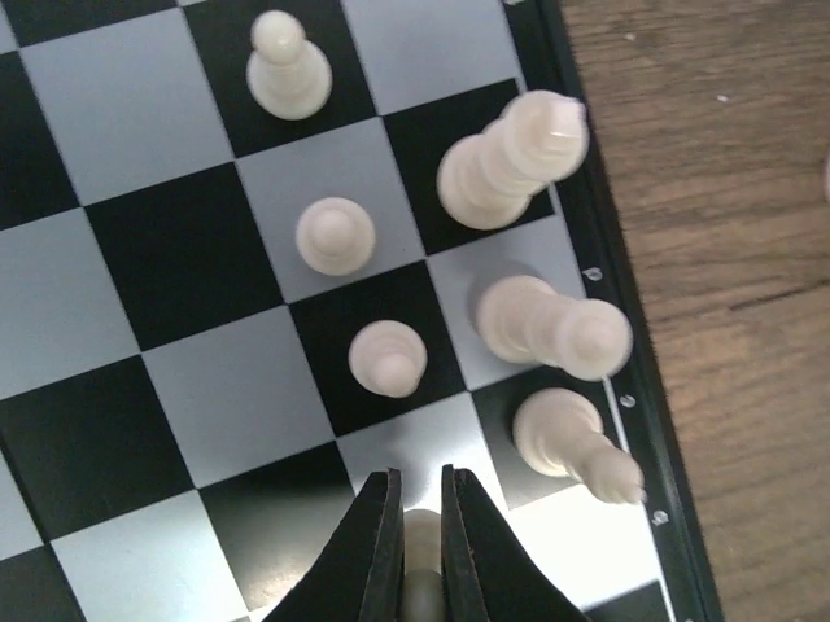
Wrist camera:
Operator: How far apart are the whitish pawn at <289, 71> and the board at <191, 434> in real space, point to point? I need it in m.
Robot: 0.077 m
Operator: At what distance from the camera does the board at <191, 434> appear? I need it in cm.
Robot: 10.9 cm
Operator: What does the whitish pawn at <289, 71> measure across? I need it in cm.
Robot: 1.5 cm
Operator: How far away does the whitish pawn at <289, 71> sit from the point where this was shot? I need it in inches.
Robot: 3.7 in
